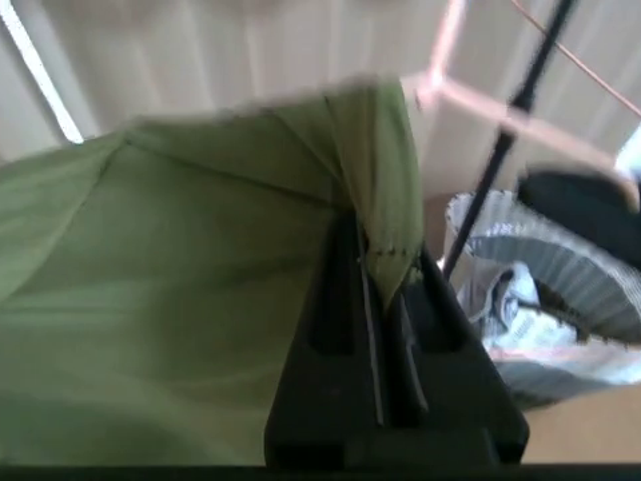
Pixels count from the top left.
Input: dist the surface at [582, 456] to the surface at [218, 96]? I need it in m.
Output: 1.124 m.
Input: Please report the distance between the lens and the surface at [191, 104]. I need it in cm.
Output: 64.4 cm.
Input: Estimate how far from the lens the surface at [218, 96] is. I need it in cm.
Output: 64.5 cm.
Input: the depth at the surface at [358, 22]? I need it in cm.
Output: 62.0 cm.
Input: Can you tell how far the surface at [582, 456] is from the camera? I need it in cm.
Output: 101.0 cm.
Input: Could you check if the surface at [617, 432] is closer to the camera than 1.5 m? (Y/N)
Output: Y.
